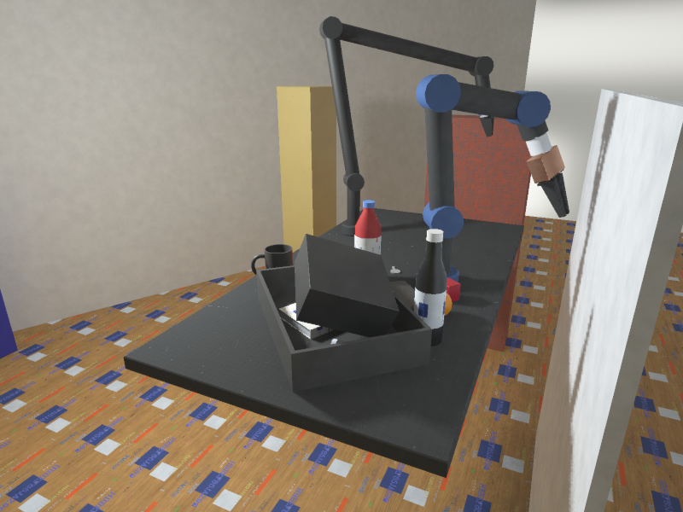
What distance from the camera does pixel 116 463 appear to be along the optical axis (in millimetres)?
1813

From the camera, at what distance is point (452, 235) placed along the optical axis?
1.12 meters

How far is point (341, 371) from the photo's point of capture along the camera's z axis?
80.0 centimetres

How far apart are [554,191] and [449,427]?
0.70 meters

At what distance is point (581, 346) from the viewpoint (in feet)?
2.82

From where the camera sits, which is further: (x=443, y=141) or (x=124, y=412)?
(x=124, y=412)

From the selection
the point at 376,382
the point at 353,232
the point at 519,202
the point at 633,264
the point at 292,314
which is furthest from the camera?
the point at 519,202

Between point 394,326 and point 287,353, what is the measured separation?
10.87 inches

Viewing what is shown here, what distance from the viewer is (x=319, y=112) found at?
2355 mm

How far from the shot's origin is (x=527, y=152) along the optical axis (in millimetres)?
2184

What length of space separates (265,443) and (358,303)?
1336mm

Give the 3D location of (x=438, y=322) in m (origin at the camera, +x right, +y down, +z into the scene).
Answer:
(0.190, 0.130, 0.902)

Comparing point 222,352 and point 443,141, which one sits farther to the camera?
point 443,141

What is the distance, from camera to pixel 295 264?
3.205 ft

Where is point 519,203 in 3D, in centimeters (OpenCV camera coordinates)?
(87.9, -25.9, 227.3)

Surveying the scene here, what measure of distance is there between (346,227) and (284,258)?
43.9 centimetres

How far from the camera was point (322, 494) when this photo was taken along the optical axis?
167.9cm

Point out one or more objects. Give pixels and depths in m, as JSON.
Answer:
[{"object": "box", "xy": [342, 288], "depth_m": 0.839}, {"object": "bottle", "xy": [432, 286], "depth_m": 0.871}]
